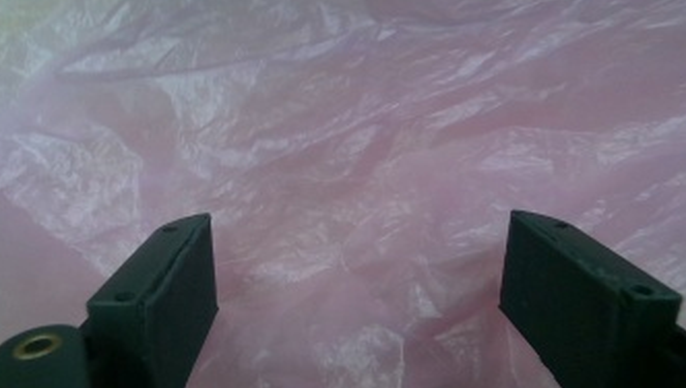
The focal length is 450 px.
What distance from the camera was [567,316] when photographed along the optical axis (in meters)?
0.080

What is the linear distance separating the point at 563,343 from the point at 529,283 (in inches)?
0.54

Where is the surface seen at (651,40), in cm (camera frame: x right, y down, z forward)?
(11.9, -5.9, 18.0)

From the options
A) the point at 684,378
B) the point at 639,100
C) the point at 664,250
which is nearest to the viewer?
the point at 684,378

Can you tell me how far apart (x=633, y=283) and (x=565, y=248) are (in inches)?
0.54

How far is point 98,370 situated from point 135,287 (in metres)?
0.012

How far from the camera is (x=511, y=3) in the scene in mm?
188

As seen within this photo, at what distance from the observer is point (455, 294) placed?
0.112m

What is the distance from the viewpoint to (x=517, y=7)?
0.612 feet

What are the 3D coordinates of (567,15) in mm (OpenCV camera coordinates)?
(89, -71, 184)

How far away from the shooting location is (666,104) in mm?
164

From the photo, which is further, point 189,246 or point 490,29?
point 490,29

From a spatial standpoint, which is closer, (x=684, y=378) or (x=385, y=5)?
(x=684, y=378)

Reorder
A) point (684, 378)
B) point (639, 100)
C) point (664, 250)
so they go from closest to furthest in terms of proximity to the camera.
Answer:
point (684, 378), point (664, 250), point (639, 100)

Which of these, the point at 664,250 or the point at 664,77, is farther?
the point at 664,77

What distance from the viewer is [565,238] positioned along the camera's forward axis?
8.6cm

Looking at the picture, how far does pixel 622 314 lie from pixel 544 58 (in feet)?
0.425

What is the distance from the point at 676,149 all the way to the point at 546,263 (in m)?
0.094

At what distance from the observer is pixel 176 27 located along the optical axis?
0.172 meters

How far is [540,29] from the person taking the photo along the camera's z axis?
18.0 cm

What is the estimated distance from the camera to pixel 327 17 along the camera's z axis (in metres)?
0.177

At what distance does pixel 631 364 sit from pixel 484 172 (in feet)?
0.261

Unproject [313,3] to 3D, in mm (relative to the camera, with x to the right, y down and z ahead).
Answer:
(-12, -76, 180)
